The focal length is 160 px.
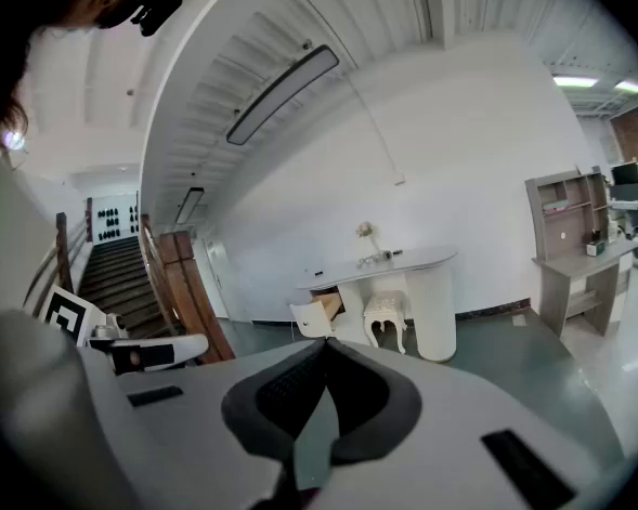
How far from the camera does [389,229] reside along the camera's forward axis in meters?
1.321

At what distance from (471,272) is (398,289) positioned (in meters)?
0.650

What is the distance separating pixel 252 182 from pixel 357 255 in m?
1.752

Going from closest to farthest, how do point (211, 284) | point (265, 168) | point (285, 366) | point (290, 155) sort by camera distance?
point (285, 366)
point (290, 155)
point (265, 168)
point (211, 284)

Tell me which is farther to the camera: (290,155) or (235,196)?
(235,196)

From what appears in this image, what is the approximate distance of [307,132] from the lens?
60.29 inches

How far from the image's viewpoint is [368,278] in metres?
1.499

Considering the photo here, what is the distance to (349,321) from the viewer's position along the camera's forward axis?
1.167 metres

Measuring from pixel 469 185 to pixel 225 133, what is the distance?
2465 millimetres

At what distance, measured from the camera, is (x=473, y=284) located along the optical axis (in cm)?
100.4

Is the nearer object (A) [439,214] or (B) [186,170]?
(A) [439,214]

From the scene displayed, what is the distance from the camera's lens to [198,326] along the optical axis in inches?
26.45

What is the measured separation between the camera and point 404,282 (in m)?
1.332

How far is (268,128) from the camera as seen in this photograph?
5.585 feet

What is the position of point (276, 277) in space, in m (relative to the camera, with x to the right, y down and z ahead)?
(-0.588, 0.314, 2.224)

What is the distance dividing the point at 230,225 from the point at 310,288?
7.338 feet

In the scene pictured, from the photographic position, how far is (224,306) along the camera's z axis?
350.4 centimetres

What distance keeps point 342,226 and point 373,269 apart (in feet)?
2.181

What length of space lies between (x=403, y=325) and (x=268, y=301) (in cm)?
195.7

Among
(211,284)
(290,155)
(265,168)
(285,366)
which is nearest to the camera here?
(285,366)

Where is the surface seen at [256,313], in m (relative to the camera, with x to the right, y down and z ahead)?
(-1.140, 1.049, 2.766)

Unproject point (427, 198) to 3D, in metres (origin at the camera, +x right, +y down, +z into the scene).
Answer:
(0.849, -0.452, 1.104)
